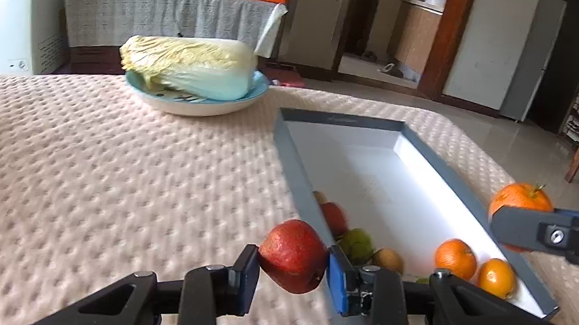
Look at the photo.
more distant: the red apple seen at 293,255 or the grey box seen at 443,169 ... the grey box
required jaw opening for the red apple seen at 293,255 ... 3.3 centimetres
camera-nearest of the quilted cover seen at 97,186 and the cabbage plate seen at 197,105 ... the quilted cover
